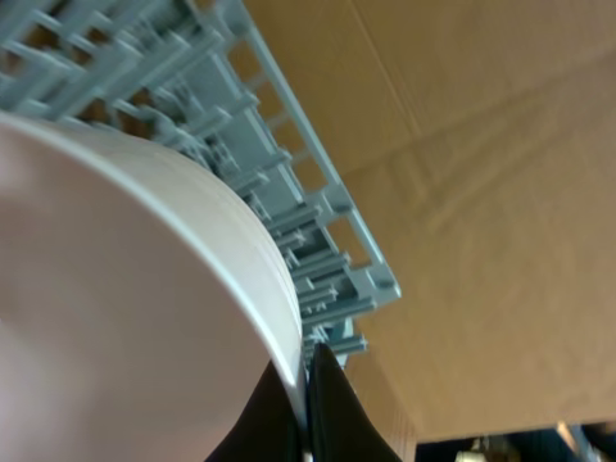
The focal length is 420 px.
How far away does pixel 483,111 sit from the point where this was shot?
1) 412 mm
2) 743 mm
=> 1)
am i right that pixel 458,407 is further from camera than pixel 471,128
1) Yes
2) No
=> 1)
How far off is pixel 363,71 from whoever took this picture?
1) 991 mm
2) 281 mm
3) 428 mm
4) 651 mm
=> 3)
